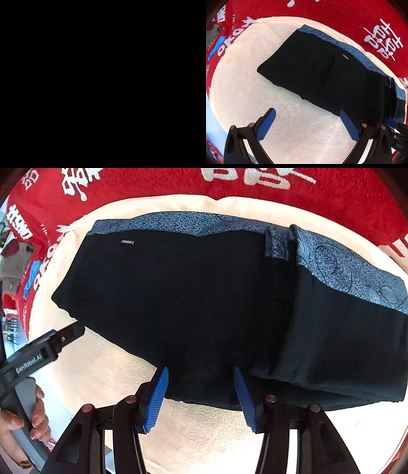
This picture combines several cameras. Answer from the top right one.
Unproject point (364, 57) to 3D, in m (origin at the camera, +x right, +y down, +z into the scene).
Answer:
(0.171, -0.086, 0.178)

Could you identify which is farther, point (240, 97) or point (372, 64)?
point (372, 64)

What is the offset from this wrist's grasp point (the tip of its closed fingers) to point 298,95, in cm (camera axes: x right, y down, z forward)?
(-1.8, -1.5, 2.0)

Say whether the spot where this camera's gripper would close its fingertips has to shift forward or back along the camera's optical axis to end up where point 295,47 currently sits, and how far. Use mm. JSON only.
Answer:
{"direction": "forward", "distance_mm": 30}

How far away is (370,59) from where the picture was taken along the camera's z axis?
21.2 cm

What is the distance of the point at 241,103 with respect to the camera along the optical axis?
5.15 inches

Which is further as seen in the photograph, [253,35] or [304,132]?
[253,35]

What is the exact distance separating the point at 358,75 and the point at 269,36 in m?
0.277

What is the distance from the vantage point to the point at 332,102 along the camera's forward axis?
143 millimetres

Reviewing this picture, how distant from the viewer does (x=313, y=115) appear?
14.3 cm

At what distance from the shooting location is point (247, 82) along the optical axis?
5.65 inches

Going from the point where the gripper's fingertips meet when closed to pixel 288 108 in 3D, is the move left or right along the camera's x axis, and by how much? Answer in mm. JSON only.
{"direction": "left", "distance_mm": 36}

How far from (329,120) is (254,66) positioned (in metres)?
0.211

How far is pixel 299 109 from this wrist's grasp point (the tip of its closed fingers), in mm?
22

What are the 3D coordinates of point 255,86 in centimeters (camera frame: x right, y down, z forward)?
(-11.5, 0.3, 14.4)

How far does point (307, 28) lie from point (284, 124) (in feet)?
0.789

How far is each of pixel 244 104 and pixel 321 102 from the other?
17.2 centimetres

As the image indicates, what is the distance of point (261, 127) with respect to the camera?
0.067 m

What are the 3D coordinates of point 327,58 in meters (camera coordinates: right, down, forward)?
(0.043, -0.059, 0.160)

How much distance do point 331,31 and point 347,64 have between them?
141 millimetres

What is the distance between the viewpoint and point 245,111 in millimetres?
128

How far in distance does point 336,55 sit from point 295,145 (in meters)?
0.218

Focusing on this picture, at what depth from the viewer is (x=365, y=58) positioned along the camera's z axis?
0.179 m

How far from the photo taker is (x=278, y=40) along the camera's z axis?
181 millimetres
